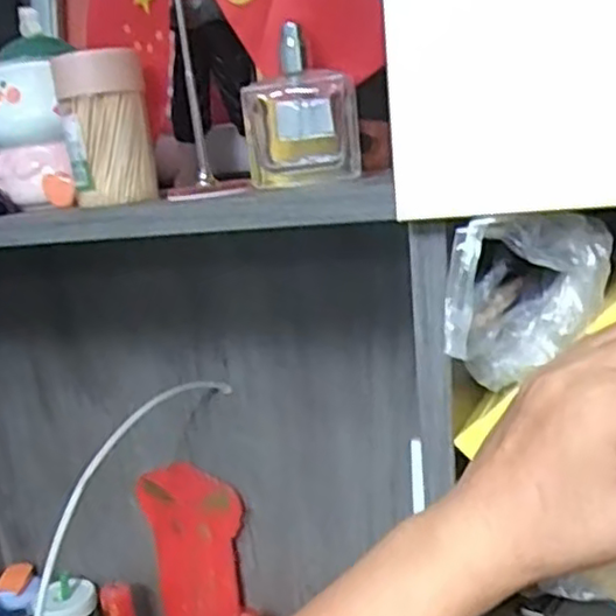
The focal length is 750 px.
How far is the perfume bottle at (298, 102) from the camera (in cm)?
39.6
